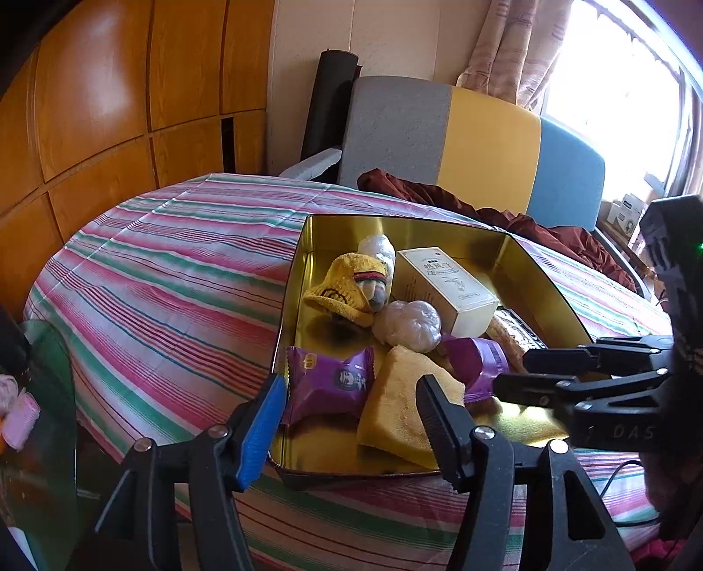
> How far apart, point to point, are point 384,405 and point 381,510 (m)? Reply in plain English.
Estimated: 0.073 m.
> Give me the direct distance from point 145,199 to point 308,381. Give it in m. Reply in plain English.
The distance is about 0.658 m.
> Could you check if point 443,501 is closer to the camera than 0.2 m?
Yes.
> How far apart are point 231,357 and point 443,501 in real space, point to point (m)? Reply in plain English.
I get 0.194 m.
